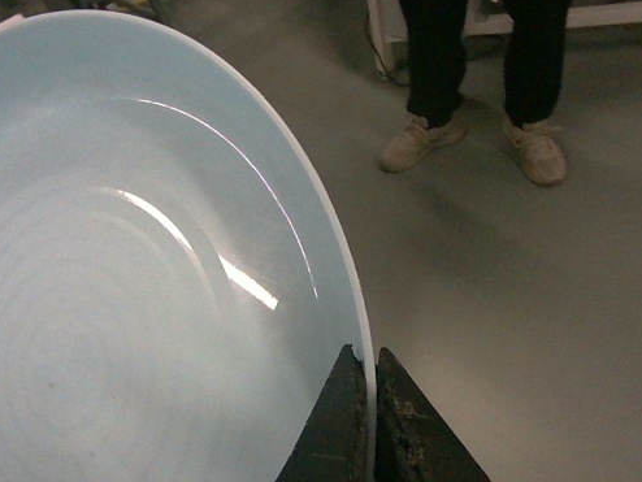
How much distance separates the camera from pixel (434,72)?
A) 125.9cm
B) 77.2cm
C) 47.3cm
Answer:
A
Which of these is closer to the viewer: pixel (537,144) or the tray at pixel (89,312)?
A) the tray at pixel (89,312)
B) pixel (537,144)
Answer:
A
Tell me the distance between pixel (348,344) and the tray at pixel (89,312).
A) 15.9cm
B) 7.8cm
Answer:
B
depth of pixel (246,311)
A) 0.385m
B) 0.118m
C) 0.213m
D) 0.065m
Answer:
B
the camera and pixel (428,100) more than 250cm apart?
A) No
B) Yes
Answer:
A
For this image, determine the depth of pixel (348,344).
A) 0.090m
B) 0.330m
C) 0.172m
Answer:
A
